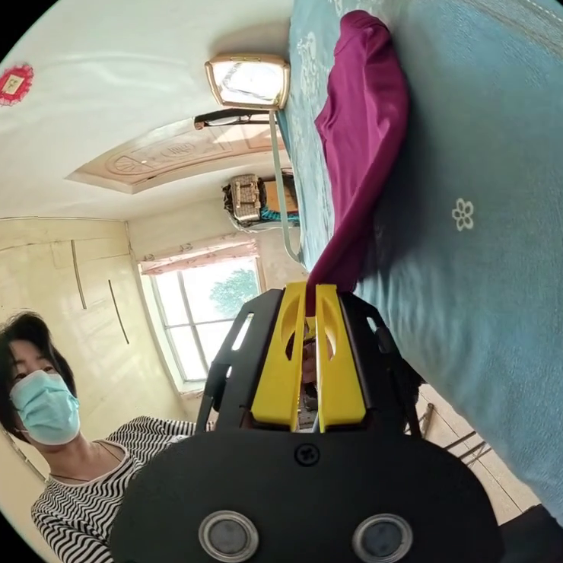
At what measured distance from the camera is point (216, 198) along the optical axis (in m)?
4.11

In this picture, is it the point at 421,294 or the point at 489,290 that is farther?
the point at 421,294

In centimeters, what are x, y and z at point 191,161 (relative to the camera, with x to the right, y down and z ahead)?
(-127.0, -162.5, 256.1)

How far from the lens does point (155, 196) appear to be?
10.705 feet

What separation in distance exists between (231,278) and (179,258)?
49.75 inches

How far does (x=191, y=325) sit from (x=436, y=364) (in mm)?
5687

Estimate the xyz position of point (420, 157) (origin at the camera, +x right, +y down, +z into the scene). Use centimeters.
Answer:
(15.6, -14.7, 18.9)

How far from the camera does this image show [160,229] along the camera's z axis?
14.175 feet

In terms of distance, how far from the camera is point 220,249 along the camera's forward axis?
4.42 metres

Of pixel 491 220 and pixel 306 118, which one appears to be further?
pixel 306 118

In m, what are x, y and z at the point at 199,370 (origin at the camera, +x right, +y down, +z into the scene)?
(-2.385, 2.489, 5.564)

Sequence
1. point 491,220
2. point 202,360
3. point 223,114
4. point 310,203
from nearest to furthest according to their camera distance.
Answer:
point 491,220 < point 310,203 < point 223,114 < point 202,360

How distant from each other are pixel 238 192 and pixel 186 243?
193.1cm

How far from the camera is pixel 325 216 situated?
75.9 centimetres

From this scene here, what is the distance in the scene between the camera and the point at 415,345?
0.825 ft

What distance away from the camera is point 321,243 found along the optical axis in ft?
2.93

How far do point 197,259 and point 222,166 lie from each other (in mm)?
2313

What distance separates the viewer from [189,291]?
16.296ft

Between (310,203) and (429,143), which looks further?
(310,203)

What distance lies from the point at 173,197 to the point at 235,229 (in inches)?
53.74

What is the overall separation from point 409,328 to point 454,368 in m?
0.10

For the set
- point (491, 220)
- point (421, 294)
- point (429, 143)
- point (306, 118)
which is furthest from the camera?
point (306, 118)

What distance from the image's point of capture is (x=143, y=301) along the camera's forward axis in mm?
4728
